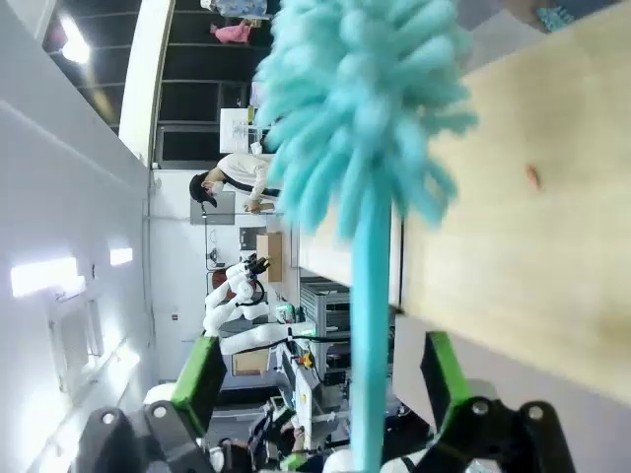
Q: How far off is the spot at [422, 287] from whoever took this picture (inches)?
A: 12.2
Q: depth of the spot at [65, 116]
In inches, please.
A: 93.2
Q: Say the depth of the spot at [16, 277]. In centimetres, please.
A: 173.1
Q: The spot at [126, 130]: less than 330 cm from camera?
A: Nope
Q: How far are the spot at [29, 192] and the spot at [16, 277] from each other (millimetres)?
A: 643
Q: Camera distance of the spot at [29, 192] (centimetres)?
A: 196.3
